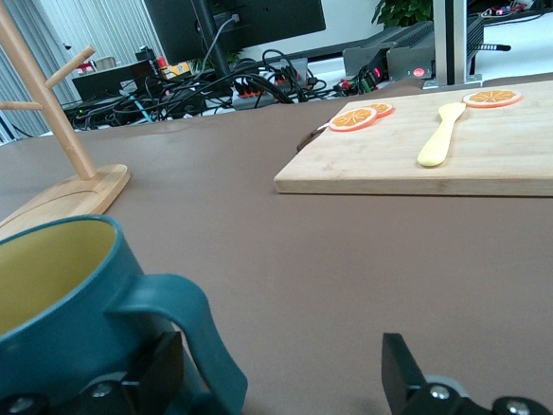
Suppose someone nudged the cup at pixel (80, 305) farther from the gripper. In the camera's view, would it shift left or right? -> Left.
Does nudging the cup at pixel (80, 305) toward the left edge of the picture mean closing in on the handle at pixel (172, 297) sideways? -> No.
